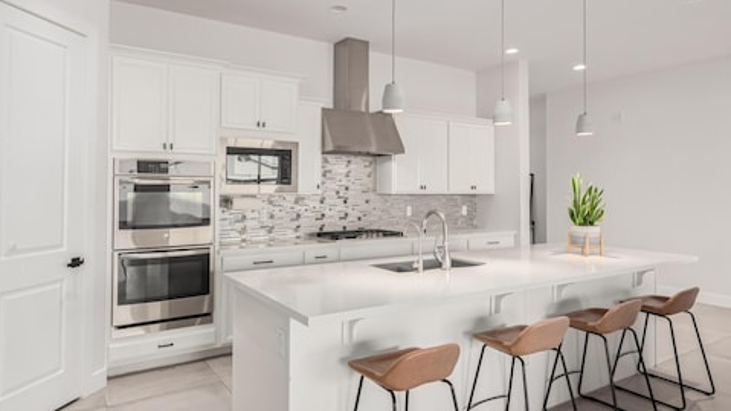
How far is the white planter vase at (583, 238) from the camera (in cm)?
350.5
